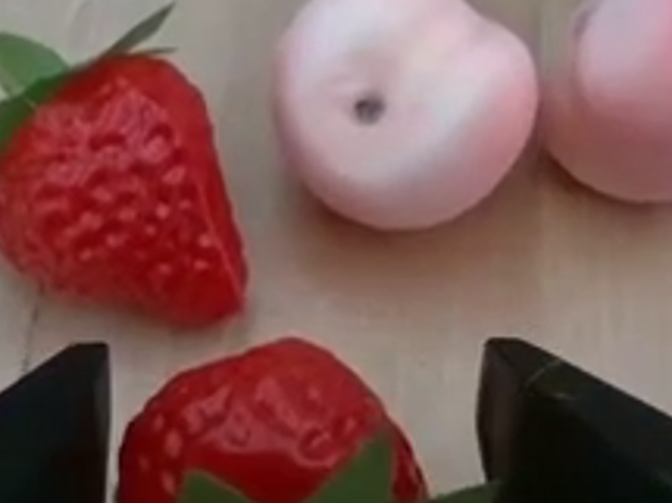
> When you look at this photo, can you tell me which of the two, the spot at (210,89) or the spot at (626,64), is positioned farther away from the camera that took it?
the spot at (210,89)
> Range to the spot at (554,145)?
roughly 139 mm
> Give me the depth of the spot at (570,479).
roughly 86 mm
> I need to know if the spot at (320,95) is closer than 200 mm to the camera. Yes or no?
yes
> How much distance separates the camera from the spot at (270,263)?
roughly 138 mm
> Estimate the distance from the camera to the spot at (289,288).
roughly 136 mm
